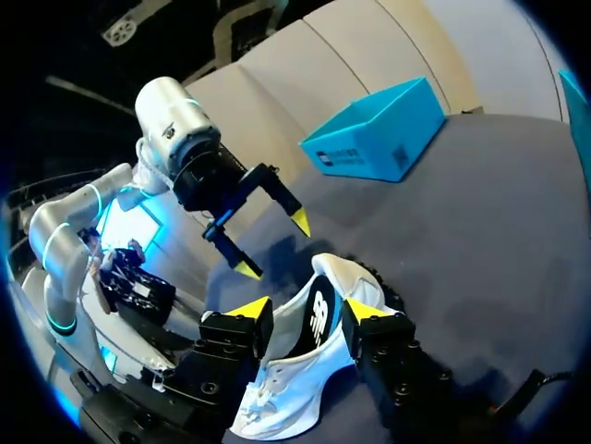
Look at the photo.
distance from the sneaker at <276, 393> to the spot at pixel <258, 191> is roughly 155.5 cm
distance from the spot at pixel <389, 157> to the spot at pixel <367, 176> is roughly 11.0 cm
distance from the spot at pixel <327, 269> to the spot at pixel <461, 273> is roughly 16.5 cm
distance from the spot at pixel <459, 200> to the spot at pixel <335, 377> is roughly 30.9 cm
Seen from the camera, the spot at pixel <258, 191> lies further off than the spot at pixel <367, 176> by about 110.4 cm.
